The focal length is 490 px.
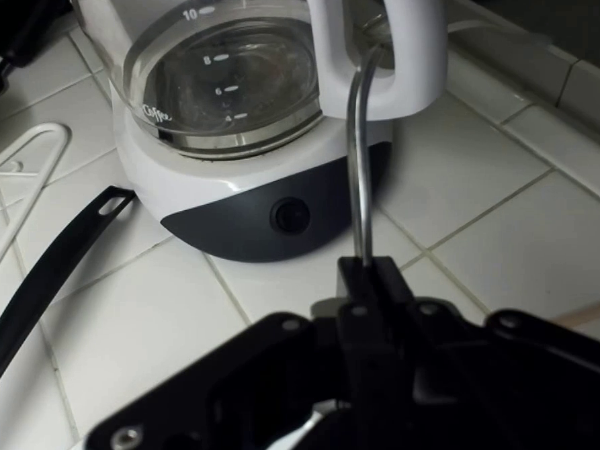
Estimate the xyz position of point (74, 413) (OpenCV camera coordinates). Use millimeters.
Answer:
(-127, 106, 272)

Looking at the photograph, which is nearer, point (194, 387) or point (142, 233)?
point (194, 387)

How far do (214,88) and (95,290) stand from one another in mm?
156

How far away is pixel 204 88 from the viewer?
0.27 meters

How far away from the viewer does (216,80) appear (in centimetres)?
27.3

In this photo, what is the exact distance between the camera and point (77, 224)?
321 millimetres

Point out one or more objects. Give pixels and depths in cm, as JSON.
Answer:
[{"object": "coffee maker", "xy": [249, 185], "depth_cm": 28.7}, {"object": "silver fork", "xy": [361, 179], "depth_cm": 18.1}]

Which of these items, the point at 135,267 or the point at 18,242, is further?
the point at 18,242

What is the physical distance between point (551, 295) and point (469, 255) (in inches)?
1.84

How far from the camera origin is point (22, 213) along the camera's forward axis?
1.189 feet

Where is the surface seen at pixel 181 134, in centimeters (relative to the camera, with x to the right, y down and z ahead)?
(-6.6, -5.0, 27.2)

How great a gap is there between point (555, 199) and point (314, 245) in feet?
0.49

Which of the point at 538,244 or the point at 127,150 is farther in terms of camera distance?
the point at 127,150

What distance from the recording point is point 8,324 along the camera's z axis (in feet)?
0.89

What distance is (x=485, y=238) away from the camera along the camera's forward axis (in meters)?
0.30

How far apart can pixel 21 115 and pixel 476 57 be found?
44.6 cm

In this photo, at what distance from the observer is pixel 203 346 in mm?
284

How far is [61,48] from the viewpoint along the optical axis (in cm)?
49.1
